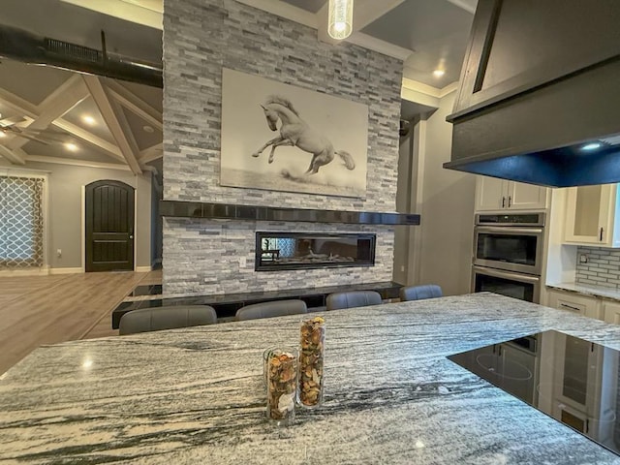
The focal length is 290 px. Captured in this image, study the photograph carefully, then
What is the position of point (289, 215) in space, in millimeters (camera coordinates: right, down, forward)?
(-220, -179, 3053)

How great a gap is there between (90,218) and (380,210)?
6397 millimetres

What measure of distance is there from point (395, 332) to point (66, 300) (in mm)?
5104

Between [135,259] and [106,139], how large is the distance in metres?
2.75

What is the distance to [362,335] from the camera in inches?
50.3

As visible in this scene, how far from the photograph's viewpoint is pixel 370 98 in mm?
3629

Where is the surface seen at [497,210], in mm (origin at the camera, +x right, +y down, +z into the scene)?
(2086, -243, 3221)

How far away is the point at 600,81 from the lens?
0.73m

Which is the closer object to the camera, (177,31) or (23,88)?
(177,31)

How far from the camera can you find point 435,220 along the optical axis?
4.57 meters

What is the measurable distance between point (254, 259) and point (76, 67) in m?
2.45

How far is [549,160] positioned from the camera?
1.42m

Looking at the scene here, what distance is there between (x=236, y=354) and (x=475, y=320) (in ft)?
4.13

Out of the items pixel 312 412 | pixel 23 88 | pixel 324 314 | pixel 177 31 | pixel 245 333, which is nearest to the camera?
pixel 312 412

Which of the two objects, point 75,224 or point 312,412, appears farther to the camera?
point 75,224

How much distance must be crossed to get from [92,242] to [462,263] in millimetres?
7435

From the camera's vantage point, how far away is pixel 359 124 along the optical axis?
3.54m

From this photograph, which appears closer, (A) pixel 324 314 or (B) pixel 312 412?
(B) pixel 312 412

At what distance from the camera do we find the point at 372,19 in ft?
9.53

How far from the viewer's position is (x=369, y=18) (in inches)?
115

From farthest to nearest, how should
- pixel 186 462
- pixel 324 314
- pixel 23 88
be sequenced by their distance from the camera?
pixel 23 88 → pixel 324 314 → pixel 186 462

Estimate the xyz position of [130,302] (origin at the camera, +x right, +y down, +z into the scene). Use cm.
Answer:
(-163, 64, 262)

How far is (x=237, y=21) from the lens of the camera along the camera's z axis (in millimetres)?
2896
